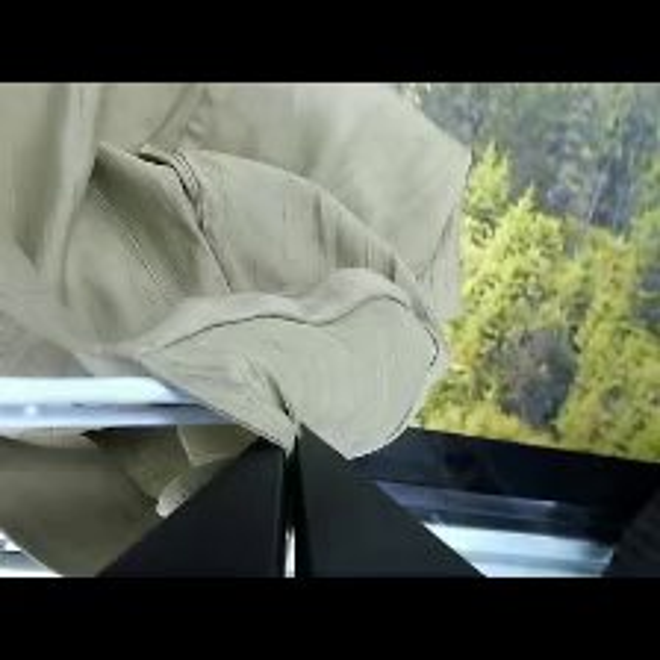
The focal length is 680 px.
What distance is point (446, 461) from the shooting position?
1.413 feet

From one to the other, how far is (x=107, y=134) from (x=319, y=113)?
0.105m

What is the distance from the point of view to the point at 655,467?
468 millimetres

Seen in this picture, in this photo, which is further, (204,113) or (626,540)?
(626,540)

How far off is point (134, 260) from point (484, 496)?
0.270m

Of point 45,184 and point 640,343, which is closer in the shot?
point 45,184

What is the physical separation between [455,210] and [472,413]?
0.423 ft

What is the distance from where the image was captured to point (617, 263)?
41.9 cm

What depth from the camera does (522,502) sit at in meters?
0.452

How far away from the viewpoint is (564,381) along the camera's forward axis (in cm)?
43.3

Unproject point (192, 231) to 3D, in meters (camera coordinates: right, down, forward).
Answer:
(-0.045, -0.065, 0.325)

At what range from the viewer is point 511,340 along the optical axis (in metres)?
0.417

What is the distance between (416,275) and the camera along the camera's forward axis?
37.8 cm

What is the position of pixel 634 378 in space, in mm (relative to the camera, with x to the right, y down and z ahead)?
(228, 8, 444)

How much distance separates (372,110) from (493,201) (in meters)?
0.094

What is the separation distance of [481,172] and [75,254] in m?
0.228

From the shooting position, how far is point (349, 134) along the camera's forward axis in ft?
1.141

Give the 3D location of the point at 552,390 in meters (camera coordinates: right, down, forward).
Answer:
(0.170, 0.016, 0.433)

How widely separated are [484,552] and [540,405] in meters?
0.106

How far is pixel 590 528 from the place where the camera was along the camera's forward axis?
47.0cm
